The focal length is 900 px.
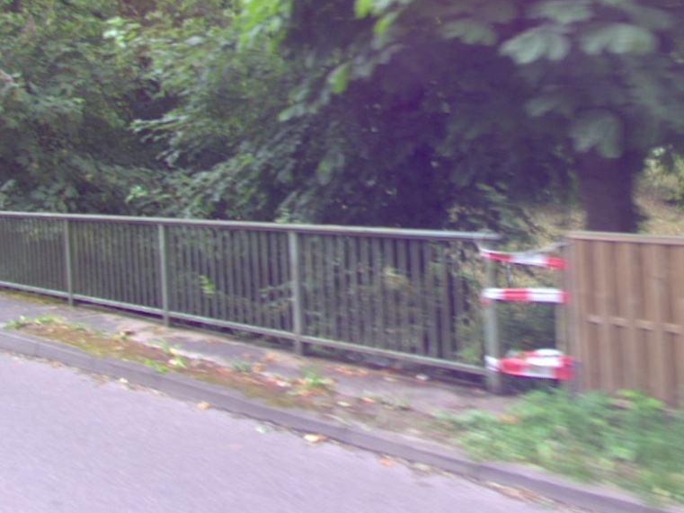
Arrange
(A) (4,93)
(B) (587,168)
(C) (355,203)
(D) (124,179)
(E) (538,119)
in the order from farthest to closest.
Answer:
(D) (124,179) → (A) (4,93) → (C) (355,203) → (B) (587,168) → (E) (538,119)

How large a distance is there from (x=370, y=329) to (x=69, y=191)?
8.35 m

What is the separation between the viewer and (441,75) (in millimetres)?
6359

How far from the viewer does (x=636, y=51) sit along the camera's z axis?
422 cm

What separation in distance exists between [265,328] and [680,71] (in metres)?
13.3

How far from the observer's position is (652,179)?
617 centimetres

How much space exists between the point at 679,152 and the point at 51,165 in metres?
12.5

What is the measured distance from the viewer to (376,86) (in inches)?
318

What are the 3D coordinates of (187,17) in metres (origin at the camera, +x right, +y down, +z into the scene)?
(-2.89, -4.45, 17.42)

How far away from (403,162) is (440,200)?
5.47 feet

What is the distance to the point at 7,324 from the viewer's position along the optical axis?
9.38 m

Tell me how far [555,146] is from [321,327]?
14279 millimetres

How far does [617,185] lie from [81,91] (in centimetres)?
996

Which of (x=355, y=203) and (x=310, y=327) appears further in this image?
(x=310, y=327)

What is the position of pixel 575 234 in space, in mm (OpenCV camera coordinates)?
(1581, -133, 5896)

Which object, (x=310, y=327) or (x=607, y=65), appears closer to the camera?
(x=607, y=65)

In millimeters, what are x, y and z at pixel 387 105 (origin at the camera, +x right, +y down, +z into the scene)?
(503, -1558, 9469)

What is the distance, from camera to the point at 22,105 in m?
13.0

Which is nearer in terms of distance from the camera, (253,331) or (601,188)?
(601,188)

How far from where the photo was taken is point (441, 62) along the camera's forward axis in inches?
245

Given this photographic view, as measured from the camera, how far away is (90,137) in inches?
634

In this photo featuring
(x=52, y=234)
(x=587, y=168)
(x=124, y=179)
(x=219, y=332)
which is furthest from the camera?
(x=219, y=332)

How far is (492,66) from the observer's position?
6092mm
